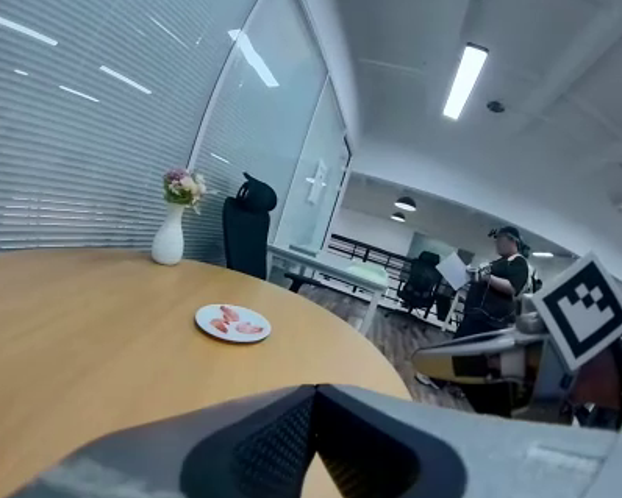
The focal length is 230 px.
Compared to pixel <291, 245>, how much farther from the lens is pixel <378, 160> (feet)? about 5.5 ft
Estimate, in the real 3D scene, the distance from pixel <152, 313> to pixel <438, 186>. Use feet. about 13.1 ft
Compute the depth of pixel <435, 122> in camera coordinates. Use feet. about 11.1 ft
Identify whichever of pixel <152, 313> and pixel <319, 80> lies farther from the camera. pixel <319, 80>
How much distance separates the camera from pixel <125, 80> (feet)? about 1.8 ft
